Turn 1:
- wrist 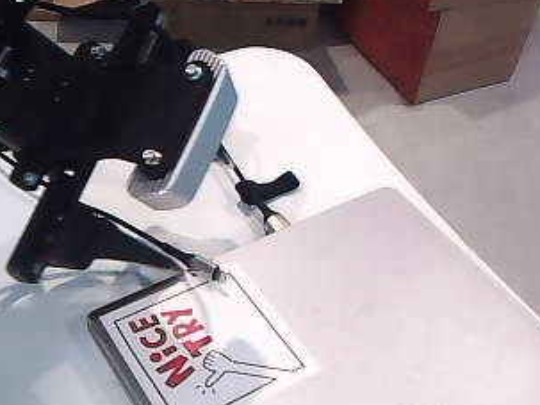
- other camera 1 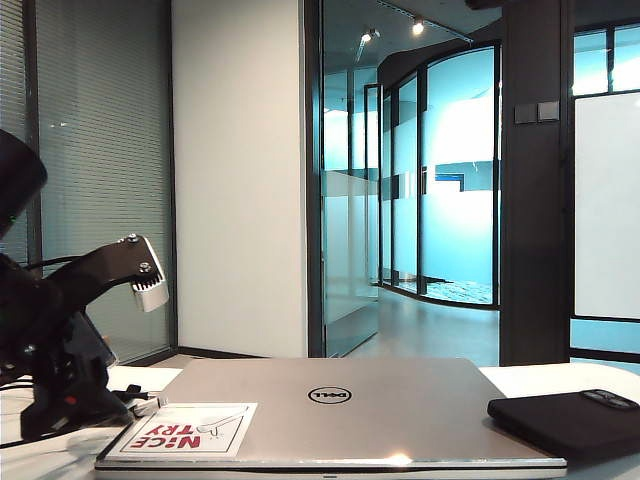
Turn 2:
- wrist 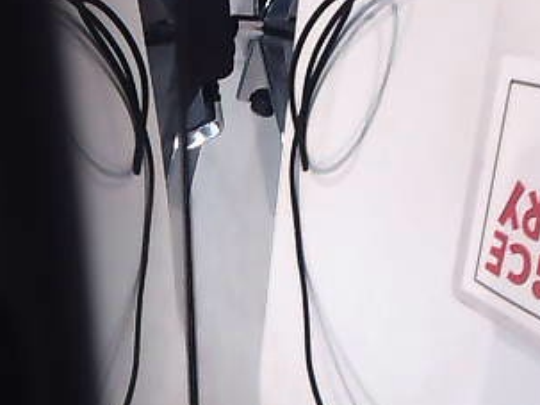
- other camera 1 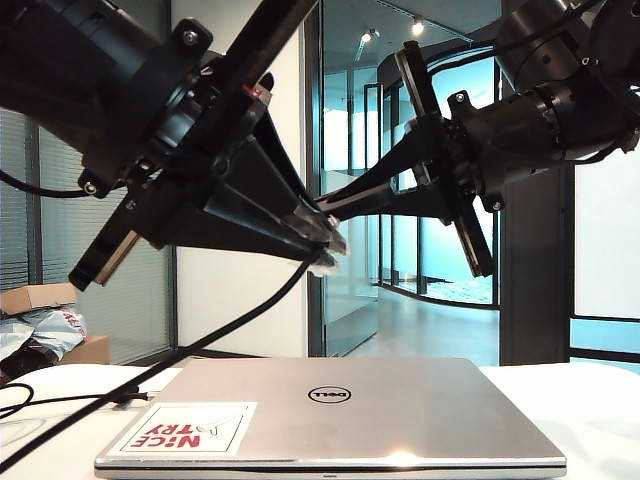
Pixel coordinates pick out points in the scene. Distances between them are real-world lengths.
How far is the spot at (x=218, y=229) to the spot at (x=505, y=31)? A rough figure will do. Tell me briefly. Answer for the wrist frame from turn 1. Somewhere around 1.4 m.
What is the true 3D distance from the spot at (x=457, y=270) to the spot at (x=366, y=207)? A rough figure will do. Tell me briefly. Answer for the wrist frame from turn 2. About 0.1 m.
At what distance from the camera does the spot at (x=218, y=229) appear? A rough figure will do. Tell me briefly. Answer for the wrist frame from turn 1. It's 0.5 m away.
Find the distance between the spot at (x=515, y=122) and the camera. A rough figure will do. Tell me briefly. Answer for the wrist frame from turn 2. Estimated at 0.3 m.
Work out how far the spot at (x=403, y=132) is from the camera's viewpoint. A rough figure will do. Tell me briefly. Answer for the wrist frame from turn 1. 1.8 m or so.
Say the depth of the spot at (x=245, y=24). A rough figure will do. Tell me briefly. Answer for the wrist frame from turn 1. Depth: 1.8 m.
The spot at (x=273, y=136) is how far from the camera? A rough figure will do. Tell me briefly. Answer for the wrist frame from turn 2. About 2.0 m from the camera.
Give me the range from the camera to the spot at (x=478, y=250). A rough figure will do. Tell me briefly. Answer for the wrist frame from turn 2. Roughly 0.3 m.
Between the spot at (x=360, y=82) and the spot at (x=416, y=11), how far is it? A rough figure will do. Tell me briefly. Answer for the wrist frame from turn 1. About 0.2 m, straight-line.
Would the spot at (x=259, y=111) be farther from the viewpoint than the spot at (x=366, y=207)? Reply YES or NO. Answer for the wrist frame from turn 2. YES
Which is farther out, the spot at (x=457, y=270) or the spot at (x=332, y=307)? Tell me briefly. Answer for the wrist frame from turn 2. The spot at (x=332, y=307) is deeper.
